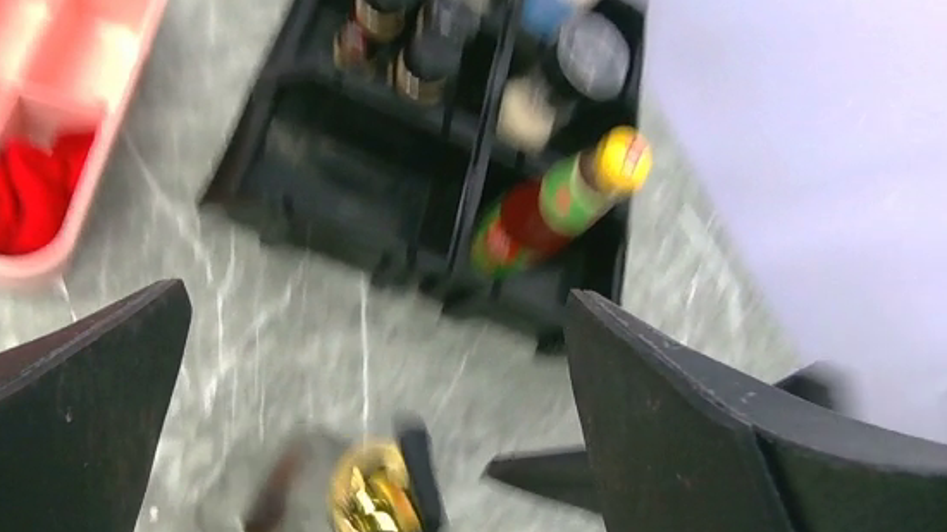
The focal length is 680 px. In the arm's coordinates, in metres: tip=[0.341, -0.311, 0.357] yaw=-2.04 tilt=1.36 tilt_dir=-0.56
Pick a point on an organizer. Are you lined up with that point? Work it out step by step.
Organizer: pixel (360, 174)
Spot straight below the gripper: (187, 465)
Gap right in the picture: about 0.102 m
Gap up in the picture: about 0.232 m
Picture right, in the arm's axes = (cos(yaw), sin(yaw)) = (cos(-2.04), sin(-2.04)) = (-0.452, -0.892)
Picture up, in the arm's axes = (-sin(yaw), cos(yaw)) = (0.892, -0.452)
Move = gap right * picture right + gap up * picture up = 0.102 * (-0.452, -0.892) + 0.232 * (0.892, -0.452) = (0.161, -0.196) m
Target = tip + move = (0.341, -0.311) + (0.161, -0.196) = (0.502, -0.507) m
Length of the move = sqrt(0.161^2 + (-0.196)^2) = 0.254 m
Lined up (within 0.02 m)? 0.254 >= 0.02, so no
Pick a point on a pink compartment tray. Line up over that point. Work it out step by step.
Pink compartment tray: pixel (54, 37)
Spot straight below the gripper: (187, 465)
Gap right in the picture: about -0.137 m
Gap up in the picture: about 0.265 m
Picture right, in the arm's axes = (cos(yaw), sin(yaw)) = (cos(-2.04), sin(-2.04)) = (-0.452, -0.892)
Picture up, in the arm's axes = (-sin(yaw), cos(yaw)) = (0.892, -0.452)
Move = gap right * picture right + gap up * picture up = -0.137 * (-0.452, -0.892) + 0.265 * (0.892, -0.452) = (0.298, 0.002) m
Target = tip + move = (0.341, -0.311) + (0.298, 0.002) = (0.639, -0.309) m
Length of the move = sqrt(0.298^2 + 0.002^2) = 0.298 m
Lined up to begin with (within 0.02 m)? 0.298 >= 0.02, so no
